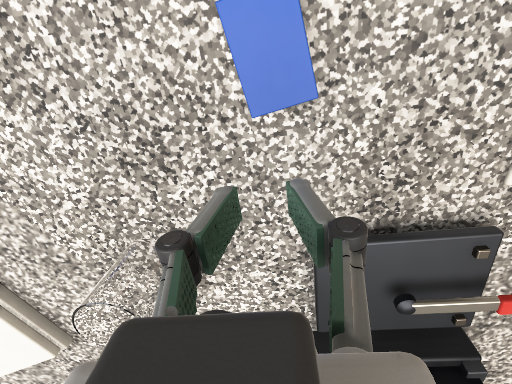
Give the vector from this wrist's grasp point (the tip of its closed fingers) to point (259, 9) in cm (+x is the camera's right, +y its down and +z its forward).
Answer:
(-0.1, -14.5, 4.1)

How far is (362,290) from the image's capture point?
0.092 m

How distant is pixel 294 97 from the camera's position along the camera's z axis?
8.93 inches

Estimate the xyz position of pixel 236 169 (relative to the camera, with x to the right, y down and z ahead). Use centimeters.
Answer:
(-1.9, -2.2, 26.4)

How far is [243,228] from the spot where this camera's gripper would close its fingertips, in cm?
14.4

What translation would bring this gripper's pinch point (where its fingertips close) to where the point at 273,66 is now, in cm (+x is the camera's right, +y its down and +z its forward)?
(1.0, -11.1, 5.8)

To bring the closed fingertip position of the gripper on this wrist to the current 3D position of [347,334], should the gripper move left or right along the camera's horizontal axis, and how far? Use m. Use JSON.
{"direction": "right", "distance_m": 0.022}

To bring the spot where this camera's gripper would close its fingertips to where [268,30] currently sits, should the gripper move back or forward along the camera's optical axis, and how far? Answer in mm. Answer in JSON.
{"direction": "forward", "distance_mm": 47}

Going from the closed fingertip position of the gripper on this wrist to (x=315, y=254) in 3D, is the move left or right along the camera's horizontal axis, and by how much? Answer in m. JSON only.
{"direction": "right", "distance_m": 0.023}

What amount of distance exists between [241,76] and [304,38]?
56mm

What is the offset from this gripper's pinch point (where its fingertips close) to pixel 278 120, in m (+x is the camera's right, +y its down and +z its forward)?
(0.016, -0.074, 0.082)

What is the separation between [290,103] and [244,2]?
0.081 m

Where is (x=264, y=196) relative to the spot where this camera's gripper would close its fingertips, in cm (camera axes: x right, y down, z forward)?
(0.5, -0.5, 11.9)

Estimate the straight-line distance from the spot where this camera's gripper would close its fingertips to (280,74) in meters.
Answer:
0.123

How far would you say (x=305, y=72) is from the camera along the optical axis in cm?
21.7

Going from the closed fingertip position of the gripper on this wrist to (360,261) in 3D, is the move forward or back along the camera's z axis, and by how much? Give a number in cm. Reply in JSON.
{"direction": "back", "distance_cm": 5.4}

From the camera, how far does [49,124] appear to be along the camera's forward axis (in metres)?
0.252

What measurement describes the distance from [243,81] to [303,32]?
0.058 meters

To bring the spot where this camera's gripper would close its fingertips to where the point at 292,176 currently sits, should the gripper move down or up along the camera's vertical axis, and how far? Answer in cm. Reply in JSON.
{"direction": "up", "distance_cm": 2.5}

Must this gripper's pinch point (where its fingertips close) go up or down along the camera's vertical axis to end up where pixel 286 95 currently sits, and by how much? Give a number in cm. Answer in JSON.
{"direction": "up", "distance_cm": 9.1}
